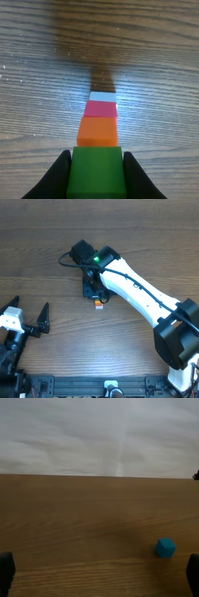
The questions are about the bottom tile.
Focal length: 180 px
Question: Determine whether the blue cube at [164, 547] is narrower than 0.6 inches.
Answer: No

